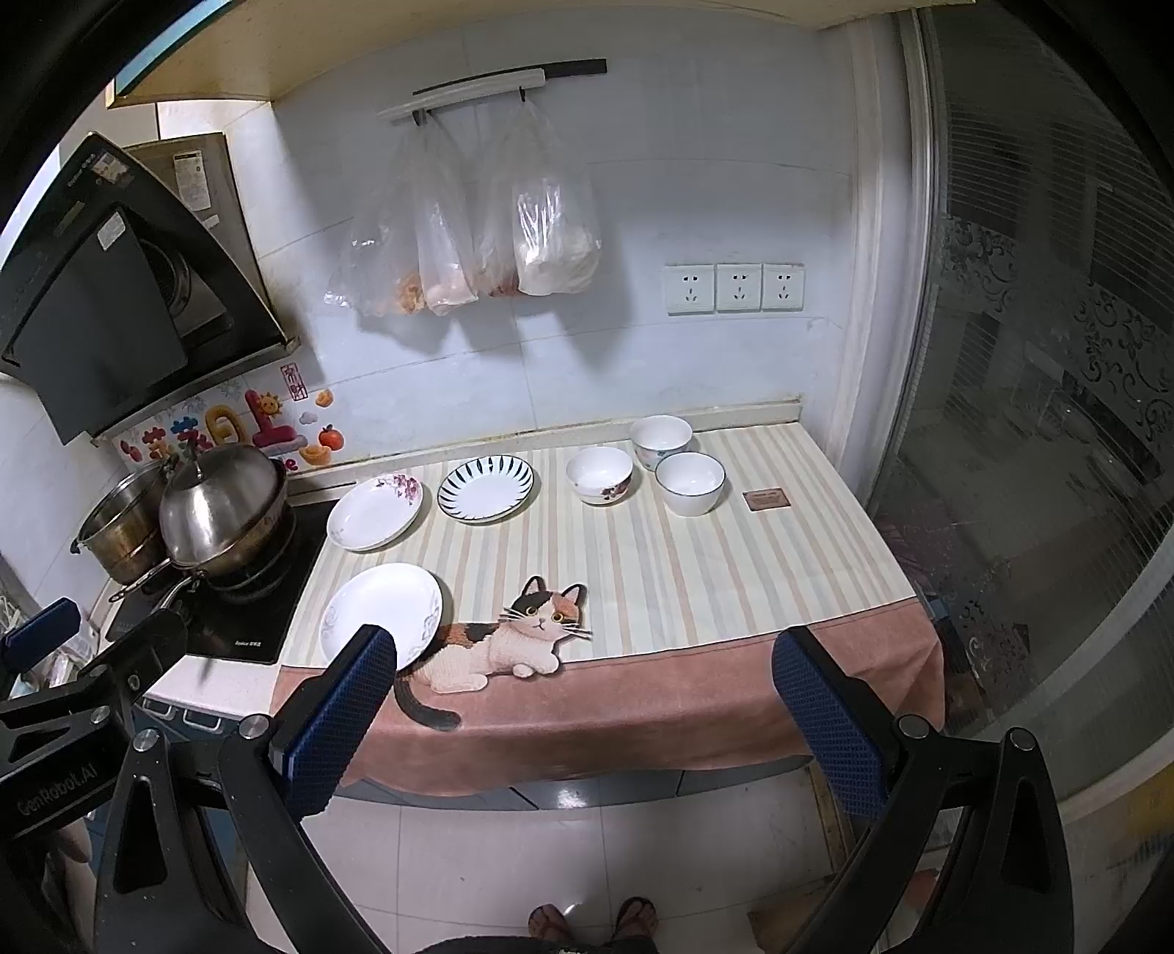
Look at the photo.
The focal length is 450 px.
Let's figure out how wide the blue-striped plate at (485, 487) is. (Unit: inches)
The blue-striped plate at (485, 487): about 7.2 inches.

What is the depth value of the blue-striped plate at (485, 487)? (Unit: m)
Roughly 0.813 meters.

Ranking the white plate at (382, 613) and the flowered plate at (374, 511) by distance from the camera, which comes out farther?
the flowered plate

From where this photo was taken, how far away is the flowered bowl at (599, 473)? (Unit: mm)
About 761 millimeters from the camera.

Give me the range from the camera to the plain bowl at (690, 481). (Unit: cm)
70.8 centimeters.

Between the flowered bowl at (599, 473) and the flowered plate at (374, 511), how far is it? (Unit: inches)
Around 17.3 inches, point to point.

